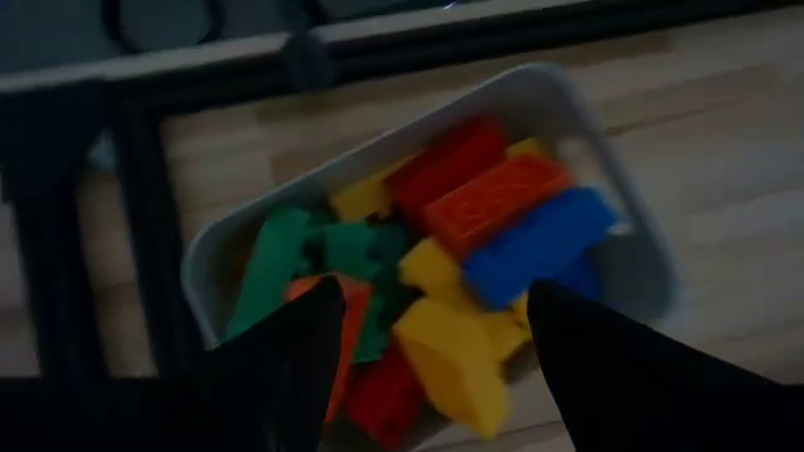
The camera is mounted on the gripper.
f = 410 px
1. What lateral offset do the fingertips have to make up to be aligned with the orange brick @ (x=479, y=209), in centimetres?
It comes to 2.4 cm right.
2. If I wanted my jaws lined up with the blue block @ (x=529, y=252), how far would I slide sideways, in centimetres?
Maybe 3.7 cm right.
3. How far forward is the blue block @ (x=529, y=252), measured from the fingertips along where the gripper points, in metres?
0.046 m more.
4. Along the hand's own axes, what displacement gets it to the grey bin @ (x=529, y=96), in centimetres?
The gripper should go 5.2 cm right, 4.9 cm up and 11.7 cm forward.
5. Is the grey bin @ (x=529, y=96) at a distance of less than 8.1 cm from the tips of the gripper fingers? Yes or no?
no
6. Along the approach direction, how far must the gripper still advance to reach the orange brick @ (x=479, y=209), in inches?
Estimated 3.3 in.
